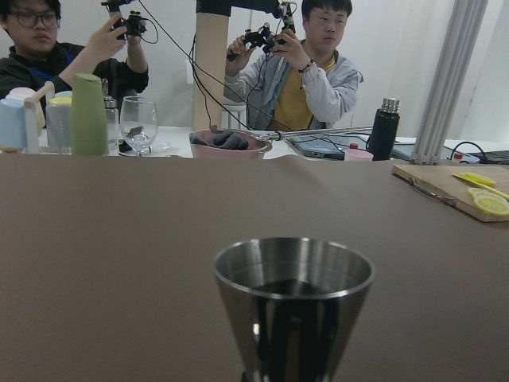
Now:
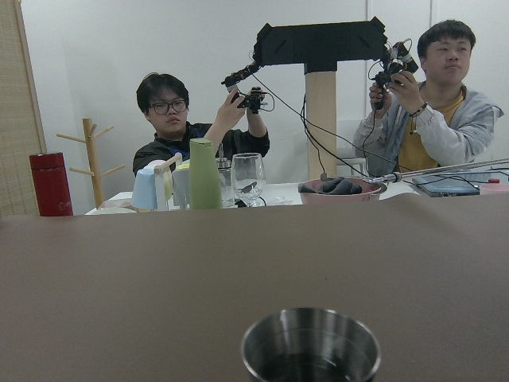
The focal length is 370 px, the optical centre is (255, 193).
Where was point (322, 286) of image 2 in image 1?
[227, 246]
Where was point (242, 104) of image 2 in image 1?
[124, 35]
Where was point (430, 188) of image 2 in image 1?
[303, 146]
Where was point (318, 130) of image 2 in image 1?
[207, 77]
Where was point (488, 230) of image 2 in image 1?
[355, 195]
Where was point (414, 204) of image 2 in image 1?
[297, 167]
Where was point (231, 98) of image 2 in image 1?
[112, 24]
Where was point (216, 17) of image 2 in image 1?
out of view
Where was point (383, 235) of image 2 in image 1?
[274, 196]
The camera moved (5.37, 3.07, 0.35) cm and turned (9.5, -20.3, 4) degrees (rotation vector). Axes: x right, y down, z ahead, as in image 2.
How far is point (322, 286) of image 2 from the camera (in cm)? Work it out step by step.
Match in image 1: (227, 246)
Lens distortion: small
Without the rotation = (227, 246) rotated by (-9.5, 20.3, -4) degrees = (369, 312)
Parallax in x = 369 − 322 = 47 px
Pixels from centre = 369 − 255 = 114 px
Depth = (focal length × move right − pixels from centre × move ahead) ÷ parallax = (370 × 5.37 − 114 × 0.35) ÷ 47 = (1986.9 − 39.9) ÷ 47 = 1947 ÷ 47 = 41.4 cm
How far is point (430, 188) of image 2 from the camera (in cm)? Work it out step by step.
Match in image 1: (303, 146)
Lens distortion: small
Without the rotation = (303, 146) rotated by (-9.5, 20.3, -4) degrees = (447, 198)
Parallax in x = 447 − 430 = 17 px
Pixels from centre = 447 − 255 = 192 px
Depth = (focal length × move right − pixels from centre × move ahead) ÷ parallax = (370 × 5.37 − 192 × 0.35) ÷ 17 = (1986.9 − 67.2) ÷ 17 = 1919.7 ÷ 17 = 112.9 cm
